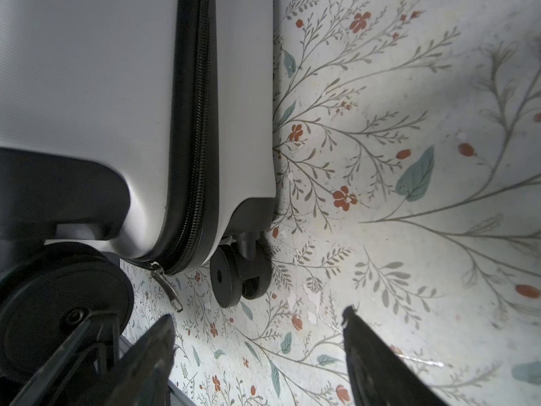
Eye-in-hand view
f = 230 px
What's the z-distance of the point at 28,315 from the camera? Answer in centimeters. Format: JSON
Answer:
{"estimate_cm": 10.3}
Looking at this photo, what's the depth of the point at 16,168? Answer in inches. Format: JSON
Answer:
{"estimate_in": 3.6}
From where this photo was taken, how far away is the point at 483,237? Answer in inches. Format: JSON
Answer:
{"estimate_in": 5.1}
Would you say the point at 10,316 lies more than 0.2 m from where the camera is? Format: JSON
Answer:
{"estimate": false}
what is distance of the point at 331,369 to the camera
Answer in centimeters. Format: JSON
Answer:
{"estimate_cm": 19.1}
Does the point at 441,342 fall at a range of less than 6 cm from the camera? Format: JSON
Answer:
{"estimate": false}
